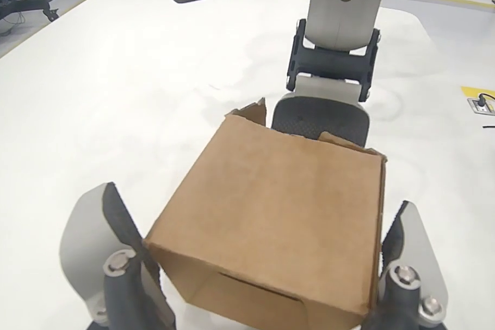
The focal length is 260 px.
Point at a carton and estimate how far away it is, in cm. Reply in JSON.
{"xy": [283, 219], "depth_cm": 9.4}
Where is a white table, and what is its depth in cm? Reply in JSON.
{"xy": [39, 145], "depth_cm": 22.6}
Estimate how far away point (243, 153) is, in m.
0.113
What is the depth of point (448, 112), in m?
0.291
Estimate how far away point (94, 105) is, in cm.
26.2
